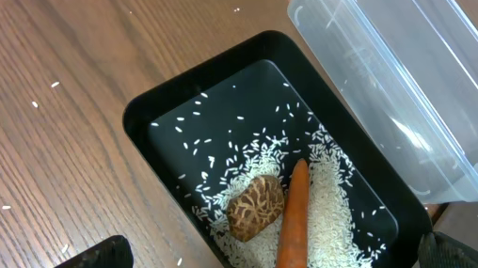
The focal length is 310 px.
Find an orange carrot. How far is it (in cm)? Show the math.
Pixel: (292, 250)
Opposite edges: (281, 232), (307, 235)
Size in the image = √((307 − 281)² + (235 − 232)²) = 26 px
Actual size ≈ 2.4 cm
Distance = focal length × actual size ÷ size in the image = 310 × 2.4 ÷ 26 = 28.6 cm
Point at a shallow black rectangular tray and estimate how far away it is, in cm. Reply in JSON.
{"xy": [262, 63], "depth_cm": 34.6}
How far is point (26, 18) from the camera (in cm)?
28.7
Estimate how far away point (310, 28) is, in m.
0.357
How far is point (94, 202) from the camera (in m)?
0.260
